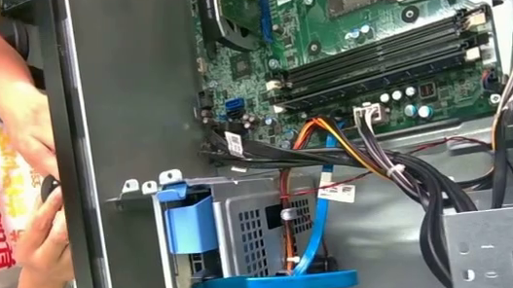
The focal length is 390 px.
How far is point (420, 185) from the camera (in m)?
0.229
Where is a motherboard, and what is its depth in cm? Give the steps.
Location: (304, 36)
Edges: (198, 51), (495, 51)
Size in the image = 495 − 198 = 297 px
Actual size ≈ 25.2 cm
Depth = focal length × actual size ÷ size in the image = 390 × 25.2 ÷ 297 = 33.1 cm
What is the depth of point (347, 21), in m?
0.299
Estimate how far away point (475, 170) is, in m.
0.273
